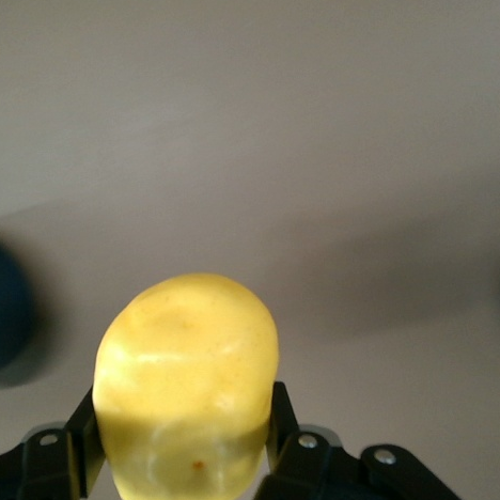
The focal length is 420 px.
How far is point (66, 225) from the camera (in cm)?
40.3
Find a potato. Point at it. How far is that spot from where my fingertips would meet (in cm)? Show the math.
Where the fingertips would meet: pixel (192, 401), depth ≈ 16.4 cm
Potato: pixel (187, 360), depth ≈ 13.1 cm
Ahead = object depth - fingertip depth = 13.1 - 16.4 = -3.3 cm
Right of the fingertips ≈ 0.1 cm
Down from the fingertips ≈ -2.5 cm
Distance = √(ahead² + right² + down²) = √((-3.3)² + 0.1² + (-2.5)²) = 4.1 cm
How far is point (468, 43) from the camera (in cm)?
31.3
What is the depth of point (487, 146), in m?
0.325
